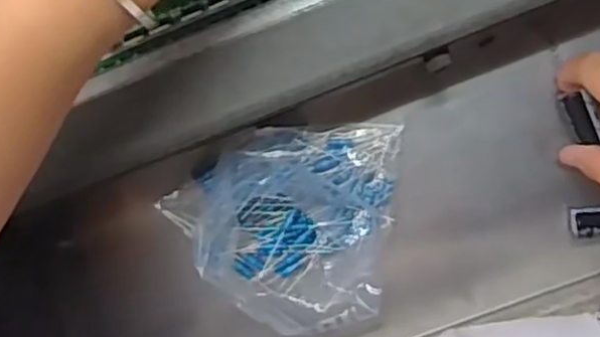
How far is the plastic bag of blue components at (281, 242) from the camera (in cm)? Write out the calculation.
Opposite edges: (157, 205), (393, 203)
Physical size ~ 12.9 cm
Apparent size = sqrt((393 - 157)**2 + (205 - 203)**2) = 236 px
Focal length ~ 720 px
Depth = focal length * physical size / apparent size = 720 * 12.9 / 236 = 39.4 cm
